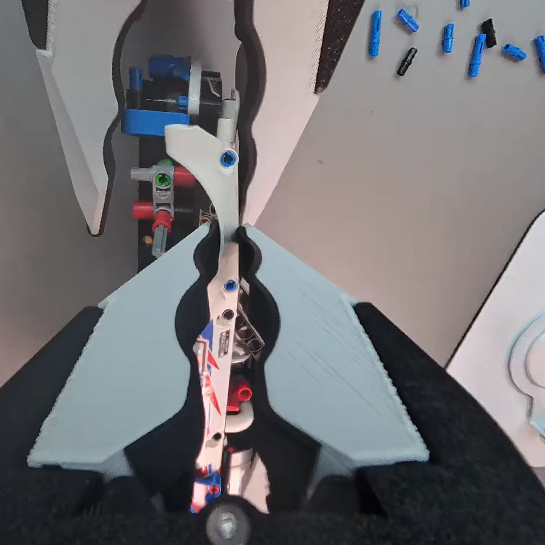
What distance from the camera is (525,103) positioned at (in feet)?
0.946

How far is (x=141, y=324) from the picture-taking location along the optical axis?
0.286 ft

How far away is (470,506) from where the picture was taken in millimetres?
62

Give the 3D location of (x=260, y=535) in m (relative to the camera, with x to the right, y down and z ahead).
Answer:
(-0.002, 0.033, 0.052)

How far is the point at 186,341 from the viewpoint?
0.304 feet

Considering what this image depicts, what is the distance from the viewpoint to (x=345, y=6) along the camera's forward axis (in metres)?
0.127

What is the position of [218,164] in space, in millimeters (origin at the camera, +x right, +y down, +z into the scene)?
(-19, -36, 131)

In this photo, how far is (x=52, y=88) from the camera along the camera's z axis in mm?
115

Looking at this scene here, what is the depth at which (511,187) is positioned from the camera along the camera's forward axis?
309 millimetres

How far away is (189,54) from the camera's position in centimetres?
23.3

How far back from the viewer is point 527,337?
1.151ft
